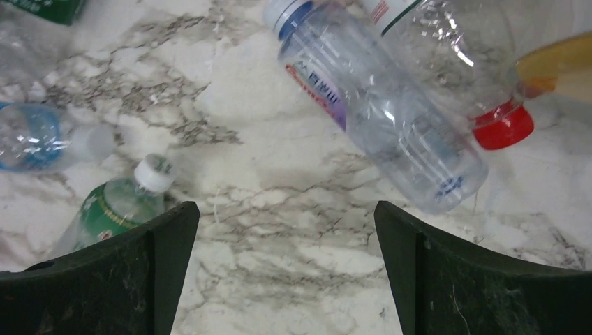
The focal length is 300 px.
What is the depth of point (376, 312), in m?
0.28
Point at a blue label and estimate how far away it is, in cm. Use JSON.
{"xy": [46, 144], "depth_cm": 28.0}
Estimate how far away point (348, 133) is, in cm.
21.0
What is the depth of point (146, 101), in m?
0.28
